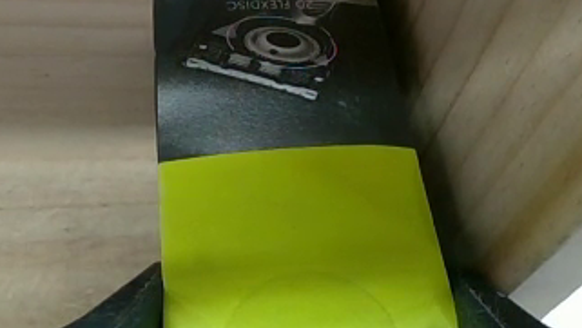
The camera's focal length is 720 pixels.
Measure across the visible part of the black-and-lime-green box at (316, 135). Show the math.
True span: about 5.0 cm
Opposite edges: (158, 140), (409, 133)
Span in the image = sqrt((409 - 158)^2 + (140 - 133)^2) = 251 px
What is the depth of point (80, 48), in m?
0.277
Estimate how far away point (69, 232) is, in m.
0.236
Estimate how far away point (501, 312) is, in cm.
11.1
